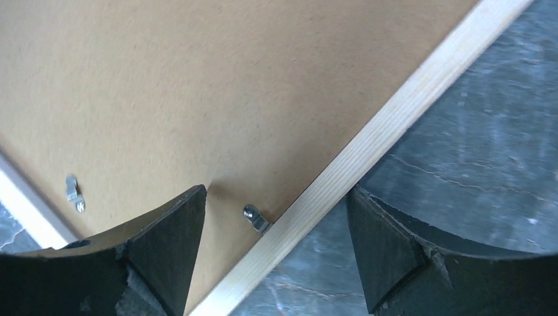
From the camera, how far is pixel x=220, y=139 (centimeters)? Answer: roughly 16.2 centimeters
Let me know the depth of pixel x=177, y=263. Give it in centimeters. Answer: roughly 10.7 centimeters
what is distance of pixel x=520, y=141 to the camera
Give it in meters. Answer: roughly 0.137 meters
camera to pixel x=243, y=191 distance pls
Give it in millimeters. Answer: roughly 160 millimeters
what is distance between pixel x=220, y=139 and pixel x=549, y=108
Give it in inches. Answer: roughly 6.5 inches
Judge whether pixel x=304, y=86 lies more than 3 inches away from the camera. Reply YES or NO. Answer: YES
